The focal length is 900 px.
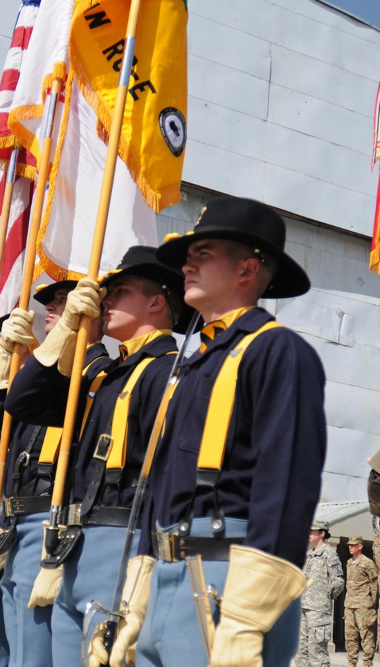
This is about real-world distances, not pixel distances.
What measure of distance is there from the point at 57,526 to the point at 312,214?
15.7 m

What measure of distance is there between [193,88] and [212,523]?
615 inches

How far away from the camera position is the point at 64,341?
326 cm

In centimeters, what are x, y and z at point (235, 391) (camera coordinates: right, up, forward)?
(12, -15, 231)

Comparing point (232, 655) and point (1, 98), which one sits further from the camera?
point (1, 98)

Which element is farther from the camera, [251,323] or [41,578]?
[41,578]

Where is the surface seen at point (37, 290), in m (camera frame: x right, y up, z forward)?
(-0.70, 0.19, 4.10)

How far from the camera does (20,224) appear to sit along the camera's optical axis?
18.0 ft

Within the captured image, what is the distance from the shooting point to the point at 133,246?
3.82 metres

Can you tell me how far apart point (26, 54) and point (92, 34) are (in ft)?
3.91

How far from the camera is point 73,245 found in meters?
4.43

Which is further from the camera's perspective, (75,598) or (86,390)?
(86,390)

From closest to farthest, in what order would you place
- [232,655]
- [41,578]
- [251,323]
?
1. [232,655]
2. [251,323]
3. [41,578]

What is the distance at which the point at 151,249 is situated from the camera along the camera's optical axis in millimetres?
3488

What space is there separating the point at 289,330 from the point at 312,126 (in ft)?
54.4

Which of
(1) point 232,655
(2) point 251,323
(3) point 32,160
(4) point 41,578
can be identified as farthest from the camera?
(3) point 32,160

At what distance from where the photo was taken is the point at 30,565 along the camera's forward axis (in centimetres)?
317

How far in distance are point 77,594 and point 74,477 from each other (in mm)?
470

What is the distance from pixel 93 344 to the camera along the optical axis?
3.68m

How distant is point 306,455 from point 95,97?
2.40m

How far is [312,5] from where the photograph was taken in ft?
61.3

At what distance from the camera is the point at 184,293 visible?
3.00m

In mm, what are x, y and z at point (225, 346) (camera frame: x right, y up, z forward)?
(97, -36, 2446)
